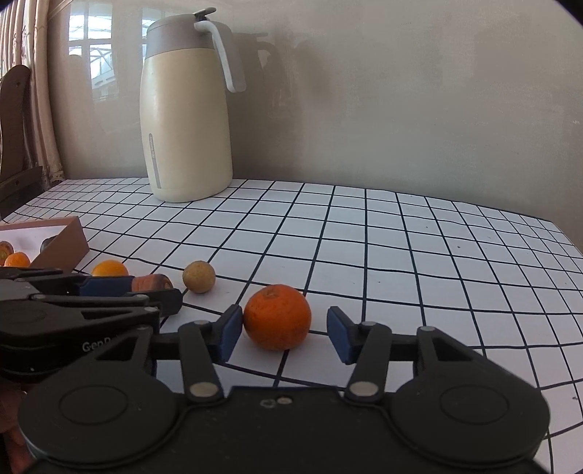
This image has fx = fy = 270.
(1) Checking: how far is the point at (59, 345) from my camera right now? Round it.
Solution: 0.07 metres
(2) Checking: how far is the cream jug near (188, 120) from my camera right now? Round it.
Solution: 0.31 metres
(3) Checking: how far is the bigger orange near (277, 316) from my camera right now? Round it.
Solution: 0.15 metres
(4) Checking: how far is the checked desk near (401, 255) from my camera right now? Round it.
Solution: 0.25 metres
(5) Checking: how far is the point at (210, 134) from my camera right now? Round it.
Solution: 0.34 metres
